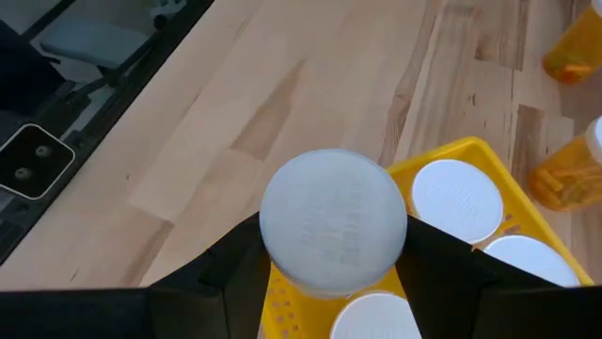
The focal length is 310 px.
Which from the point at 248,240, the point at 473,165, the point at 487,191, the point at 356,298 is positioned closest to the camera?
the point at 248,240

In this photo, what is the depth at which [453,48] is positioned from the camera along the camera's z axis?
292 millimetres

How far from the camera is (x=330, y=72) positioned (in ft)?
0.917

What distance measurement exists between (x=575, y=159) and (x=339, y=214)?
18.5 cm

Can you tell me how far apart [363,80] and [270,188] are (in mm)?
208

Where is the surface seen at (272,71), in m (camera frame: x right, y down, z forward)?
(-0.032, -0.091, 0.281)

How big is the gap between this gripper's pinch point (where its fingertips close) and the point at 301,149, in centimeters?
14.1

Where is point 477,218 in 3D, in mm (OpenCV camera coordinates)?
(83, 24, 149)

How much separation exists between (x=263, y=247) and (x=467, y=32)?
31.7cm

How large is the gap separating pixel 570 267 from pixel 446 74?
192 millimetres

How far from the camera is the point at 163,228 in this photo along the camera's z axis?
0.217 meters

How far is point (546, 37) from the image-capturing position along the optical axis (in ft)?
0.979

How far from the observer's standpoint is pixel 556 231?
214 mm

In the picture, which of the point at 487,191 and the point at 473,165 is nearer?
the point at 487,191

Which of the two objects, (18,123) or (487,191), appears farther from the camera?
(18,123)

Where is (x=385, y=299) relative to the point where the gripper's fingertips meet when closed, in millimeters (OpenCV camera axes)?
(23, 38, 24)

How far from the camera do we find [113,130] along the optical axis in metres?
0.253

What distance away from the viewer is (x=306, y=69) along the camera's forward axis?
28.1 centimetres

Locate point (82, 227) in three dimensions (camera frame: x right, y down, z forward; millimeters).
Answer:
(-161, 41, 217)

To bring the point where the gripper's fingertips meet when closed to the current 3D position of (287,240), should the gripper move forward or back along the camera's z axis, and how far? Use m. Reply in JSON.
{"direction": "back", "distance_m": 0.021}

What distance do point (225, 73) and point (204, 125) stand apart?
0.057m

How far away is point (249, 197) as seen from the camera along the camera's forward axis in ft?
0.744

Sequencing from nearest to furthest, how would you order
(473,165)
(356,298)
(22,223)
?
(356,298) → (473,165) → (22,223)

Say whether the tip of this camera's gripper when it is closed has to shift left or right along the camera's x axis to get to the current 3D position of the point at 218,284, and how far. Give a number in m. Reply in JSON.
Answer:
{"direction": "left", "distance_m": 0.028}

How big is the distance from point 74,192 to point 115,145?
0.149ft

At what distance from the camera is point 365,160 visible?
0.099 meters

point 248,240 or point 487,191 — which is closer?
point 248,240
